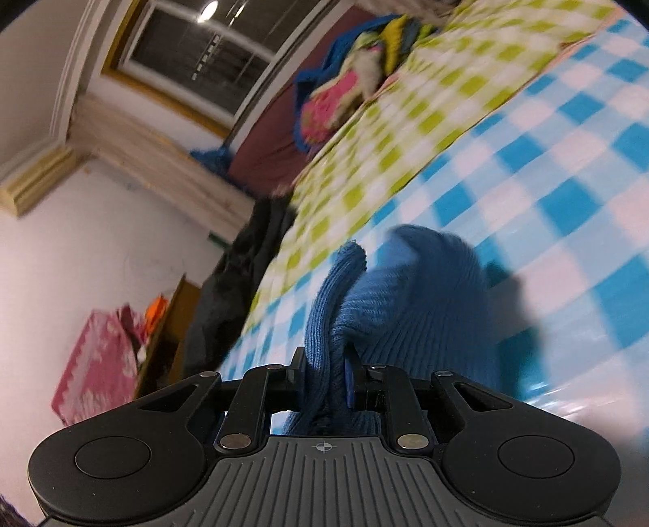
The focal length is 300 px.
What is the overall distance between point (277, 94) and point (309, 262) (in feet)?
5.42

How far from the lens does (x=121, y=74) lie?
1.65 m

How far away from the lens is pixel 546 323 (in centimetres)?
18.2

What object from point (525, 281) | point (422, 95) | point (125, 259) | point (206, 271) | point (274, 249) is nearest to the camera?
point (525, 281)

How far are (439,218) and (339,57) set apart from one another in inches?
62.08

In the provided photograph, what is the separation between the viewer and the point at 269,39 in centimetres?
163.8

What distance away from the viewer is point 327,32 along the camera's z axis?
4.738 feet

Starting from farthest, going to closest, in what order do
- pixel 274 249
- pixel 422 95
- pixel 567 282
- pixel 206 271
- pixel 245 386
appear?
1. pixel 206 271
2. pixel 274 249
3. pixel 422 95
4. pixel 567 282
5. pixel 245 386

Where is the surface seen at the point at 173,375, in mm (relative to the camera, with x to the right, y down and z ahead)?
(-674, 424, 1181)

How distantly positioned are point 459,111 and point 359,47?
1261mm

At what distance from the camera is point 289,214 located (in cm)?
91.2

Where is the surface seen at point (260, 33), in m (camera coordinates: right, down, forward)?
(-0.468, -1.773, 1.604)

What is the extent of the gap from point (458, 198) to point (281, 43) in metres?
2.12

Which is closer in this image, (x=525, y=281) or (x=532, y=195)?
(x=525, y=281)

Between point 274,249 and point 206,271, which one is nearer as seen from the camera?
point 274,249

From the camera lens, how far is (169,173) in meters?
2.04

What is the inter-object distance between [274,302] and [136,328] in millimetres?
1260

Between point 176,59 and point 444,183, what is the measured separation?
8.282 feet

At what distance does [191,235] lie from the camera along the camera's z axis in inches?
91.23

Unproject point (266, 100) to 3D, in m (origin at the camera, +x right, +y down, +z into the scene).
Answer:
(-0.417, -1.266, 1.843)

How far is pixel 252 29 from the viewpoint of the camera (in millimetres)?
1581

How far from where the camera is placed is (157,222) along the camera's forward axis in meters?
2.15
